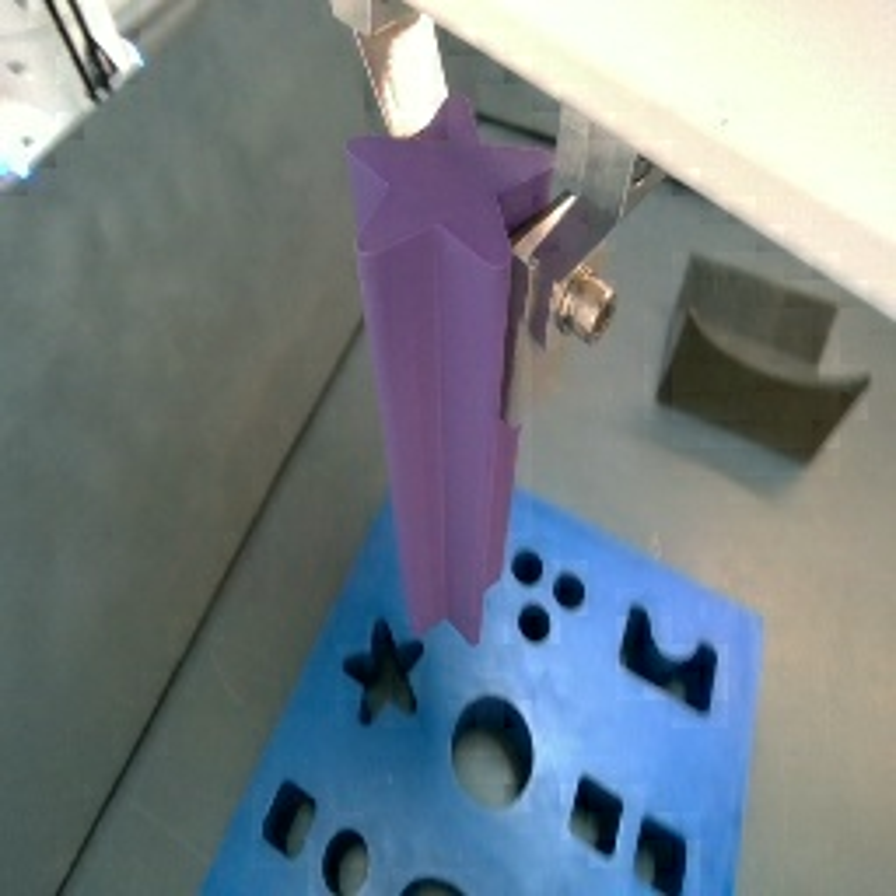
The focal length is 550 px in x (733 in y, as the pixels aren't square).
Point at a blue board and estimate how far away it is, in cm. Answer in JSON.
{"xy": [617, 691], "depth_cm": 29.8}
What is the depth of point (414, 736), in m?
0.289
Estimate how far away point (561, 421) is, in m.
0.438
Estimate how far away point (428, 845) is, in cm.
26.7
